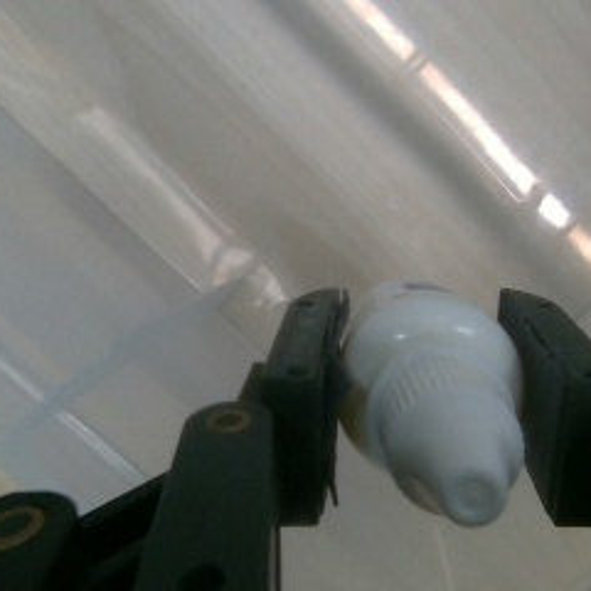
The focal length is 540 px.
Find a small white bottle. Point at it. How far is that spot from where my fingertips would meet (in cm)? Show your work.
Where the fingertips would meet: at (410, 326), depth ≈ 11.2 cm
Small white bottle: at (432, 402), depth ≈ 7.3 cm
Forward = object depth - fingertip depth = 7.3 - 11.2 = -3.9 cm
Right of the fingertips ≈ 0.0 cm
Down from the fingertips ≈ 0.8 cm
Total distance = √(forward² + right² + down²) = √((-3.9)² + 0.0² + 0.8²) = 4.0 cm
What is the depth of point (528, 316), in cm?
9.4
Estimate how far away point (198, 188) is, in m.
0.18
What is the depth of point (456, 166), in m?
0.18
